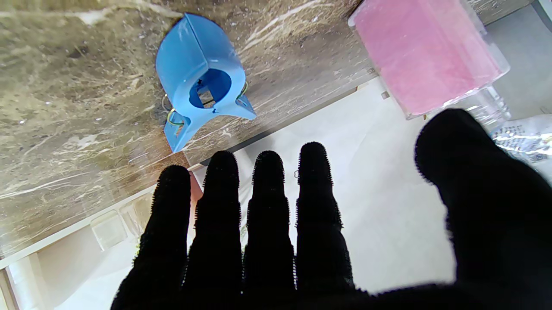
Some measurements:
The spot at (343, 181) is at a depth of 65 cm.
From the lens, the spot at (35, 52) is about 10 cm away.
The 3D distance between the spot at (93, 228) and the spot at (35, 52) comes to 60 cm.
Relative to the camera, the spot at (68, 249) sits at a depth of 54 cm.
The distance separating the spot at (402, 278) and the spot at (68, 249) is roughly 83 cm.
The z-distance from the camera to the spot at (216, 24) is 13 cm.
